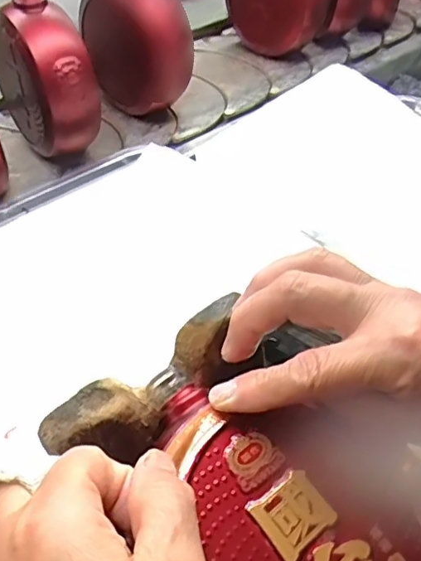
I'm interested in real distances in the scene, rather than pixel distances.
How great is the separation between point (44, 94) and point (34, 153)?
0.094 metres

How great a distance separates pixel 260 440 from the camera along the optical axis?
0.230m

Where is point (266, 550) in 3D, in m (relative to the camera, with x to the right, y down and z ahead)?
(0.022, 0.106, 0.207)

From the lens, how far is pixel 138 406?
25.8 cm

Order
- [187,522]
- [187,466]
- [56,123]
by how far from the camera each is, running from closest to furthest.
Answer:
[187,522] → [187,466] → [56,123]

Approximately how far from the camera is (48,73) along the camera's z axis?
1.657 feet

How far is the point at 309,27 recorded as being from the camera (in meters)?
0.735

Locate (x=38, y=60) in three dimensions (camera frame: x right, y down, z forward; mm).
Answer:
(-152, -192, 500)

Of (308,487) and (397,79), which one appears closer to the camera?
(308,487)

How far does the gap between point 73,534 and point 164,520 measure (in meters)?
0.029

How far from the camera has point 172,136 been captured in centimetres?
63.2

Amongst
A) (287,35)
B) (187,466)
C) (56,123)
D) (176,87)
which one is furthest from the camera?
(287,35)

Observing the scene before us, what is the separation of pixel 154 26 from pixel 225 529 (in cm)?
53.9

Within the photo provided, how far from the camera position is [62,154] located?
0.573m

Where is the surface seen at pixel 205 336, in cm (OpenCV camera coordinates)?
(-0.3, 2.8, 26.8)

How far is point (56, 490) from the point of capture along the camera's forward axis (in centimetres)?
16.8

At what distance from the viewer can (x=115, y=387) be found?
249 mm

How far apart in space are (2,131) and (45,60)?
0.535 ft

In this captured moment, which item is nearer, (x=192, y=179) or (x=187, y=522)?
(x=187, y=522)

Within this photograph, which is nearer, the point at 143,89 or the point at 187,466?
the point at 187,466

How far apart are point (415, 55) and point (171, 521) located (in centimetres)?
84.6

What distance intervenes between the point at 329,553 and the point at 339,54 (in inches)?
27.58

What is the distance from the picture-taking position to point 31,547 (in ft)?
0.501
